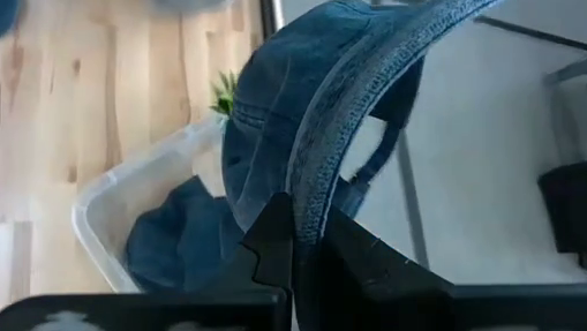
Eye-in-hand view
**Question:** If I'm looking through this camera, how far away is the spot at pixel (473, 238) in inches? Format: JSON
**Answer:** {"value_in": 82.0}

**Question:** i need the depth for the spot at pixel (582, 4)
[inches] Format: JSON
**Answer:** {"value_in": 128.0}

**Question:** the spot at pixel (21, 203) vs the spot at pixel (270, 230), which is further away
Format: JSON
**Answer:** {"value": "spot at pixel (21, 203)"}

